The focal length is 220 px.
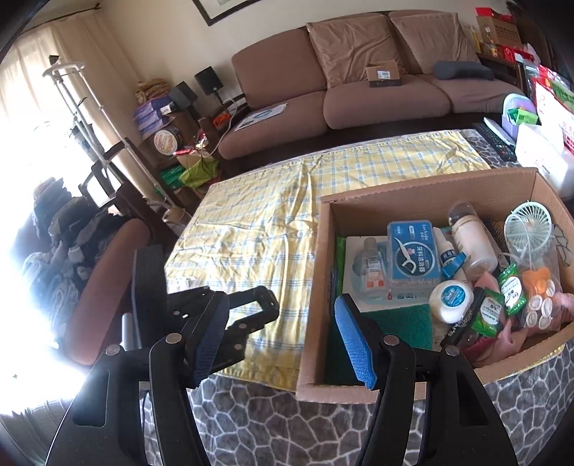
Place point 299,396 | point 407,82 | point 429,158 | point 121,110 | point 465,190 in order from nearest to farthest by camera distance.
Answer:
point 299,396
point 465,190
point 429,158
point 407,82
point 121,110

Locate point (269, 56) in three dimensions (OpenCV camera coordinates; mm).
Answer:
(-86, -1246, 1135)

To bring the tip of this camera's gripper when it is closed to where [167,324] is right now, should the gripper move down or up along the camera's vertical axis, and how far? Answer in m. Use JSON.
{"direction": "down", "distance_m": 0.024}

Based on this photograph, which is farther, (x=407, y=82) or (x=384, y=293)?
(x=407, y=82)

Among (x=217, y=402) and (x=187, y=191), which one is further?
(x=187, y=191)

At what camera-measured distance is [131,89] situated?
130.9 centimetres

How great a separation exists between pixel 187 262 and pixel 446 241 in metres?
0.488

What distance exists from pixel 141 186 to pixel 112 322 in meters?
1.268

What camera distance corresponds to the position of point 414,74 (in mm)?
917

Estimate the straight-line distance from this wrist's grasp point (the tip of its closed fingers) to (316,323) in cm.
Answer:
6.3

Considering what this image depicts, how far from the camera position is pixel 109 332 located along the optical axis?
608 millimetres

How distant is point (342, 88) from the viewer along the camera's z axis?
984mm

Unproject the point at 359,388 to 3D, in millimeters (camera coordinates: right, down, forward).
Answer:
(53, 105, 121)

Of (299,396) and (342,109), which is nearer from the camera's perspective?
(299,396)

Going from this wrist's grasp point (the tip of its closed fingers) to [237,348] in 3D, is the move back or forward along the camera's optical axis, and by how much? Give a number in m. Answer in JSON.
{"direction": "forward", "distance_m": 0.039}

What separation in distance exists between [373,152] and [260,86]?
1.242 meters

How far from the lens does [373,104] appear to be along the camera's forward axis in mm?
782

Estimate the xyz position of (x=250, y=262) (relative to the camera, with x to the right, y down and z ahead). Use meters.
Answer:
(-0.054, 0.044, 0.380)

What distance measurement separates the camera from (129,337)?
11.4cm

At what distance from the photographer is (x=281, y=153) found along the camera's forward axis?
41.78 inches

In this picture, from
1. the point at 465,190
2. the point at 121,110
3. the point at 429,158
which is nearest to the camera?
the point at 465,190

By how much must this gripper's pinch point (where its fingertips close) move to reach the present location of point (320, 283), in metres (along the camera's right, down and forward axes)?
(0.034, 0.006, 0.070)

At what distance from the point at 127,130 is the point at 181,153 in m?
0.715

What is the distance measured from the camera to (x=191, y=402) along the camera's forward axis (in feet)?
0.774

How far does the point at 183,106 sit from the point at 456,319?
2002 mm

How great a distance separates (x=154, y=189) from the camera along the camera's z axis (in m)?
1.595

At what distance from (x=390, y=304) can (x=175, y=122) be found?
1874mm
